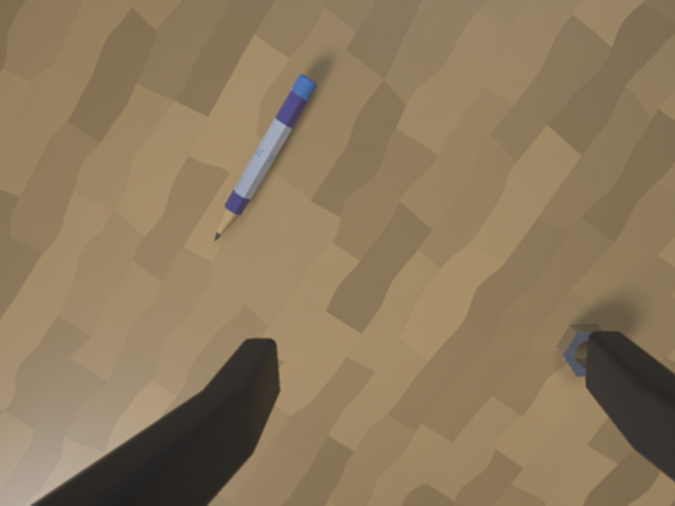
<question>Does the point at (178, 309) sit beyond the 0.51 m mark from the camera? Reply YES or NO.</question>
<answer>NO</answer>
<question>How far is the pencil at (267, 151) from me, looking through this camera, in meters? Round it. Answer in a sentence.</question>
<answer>From the viewpoint of this photo, the pencil at (267, 151) is 0.29 m away.</answer>
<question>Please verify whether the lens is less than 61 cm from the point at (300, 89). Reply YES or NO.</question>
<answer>YES</answer>
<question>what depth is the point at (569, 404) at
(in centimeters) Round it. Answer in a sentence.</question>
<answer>The range from the camera to the point at (569, 404) is 31 cm.</answer>
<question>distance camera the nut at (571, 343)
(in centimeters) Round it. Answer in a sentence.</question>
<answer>The depth of the nut at (571, 343) is 29 cm.</answer>
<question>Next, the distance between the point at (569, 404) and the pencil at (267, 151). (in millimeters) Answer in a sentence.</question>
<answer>The estimated distance from the pencil at (267, 151) to the point at (569, 404) is 225 mm.</answer>
